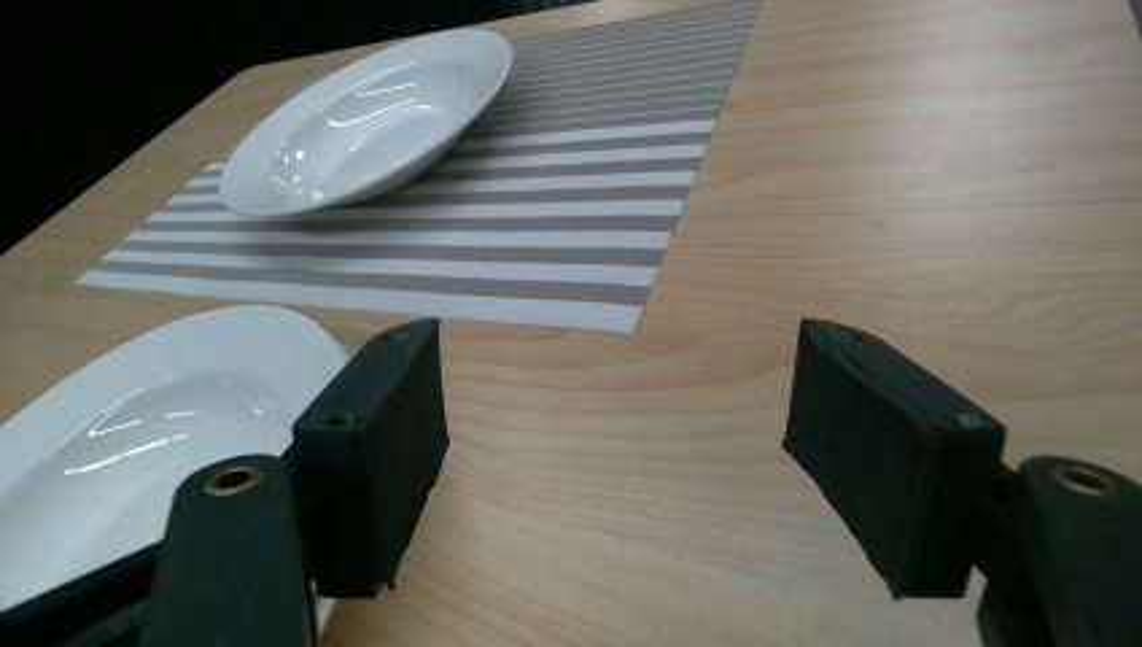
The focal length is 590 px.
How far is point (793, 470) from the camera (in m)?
0.18
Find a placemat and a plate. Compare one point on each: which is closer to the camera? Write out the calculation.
Placemat: pixel (521, 235), depth ≈ 29.9 cm
Plate: pixel (370, 125), depth ≈ 43.7 cm
Comparison: 29.9 < 43.7
Closer: placemat
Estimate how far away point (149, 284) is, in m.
0.40
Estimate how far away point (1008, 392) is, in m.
0.17
